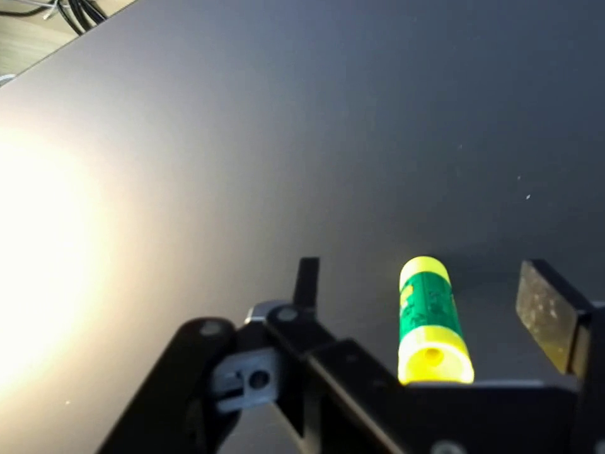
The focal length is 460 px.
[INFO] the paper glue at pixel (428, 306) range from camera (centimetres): 23.0
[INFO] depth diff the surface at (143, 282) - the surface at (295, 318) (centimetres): 22.4
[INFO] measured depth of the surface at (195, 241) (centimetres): 32.7
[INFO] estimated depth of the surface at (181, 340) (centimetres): 11.1
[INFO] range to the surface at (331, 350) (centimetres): 9.7
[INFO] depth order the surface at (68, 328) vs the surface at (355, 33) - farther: surface at (68, 328)
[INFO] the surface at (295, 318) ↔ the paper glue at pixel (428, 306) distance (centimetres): 13.0
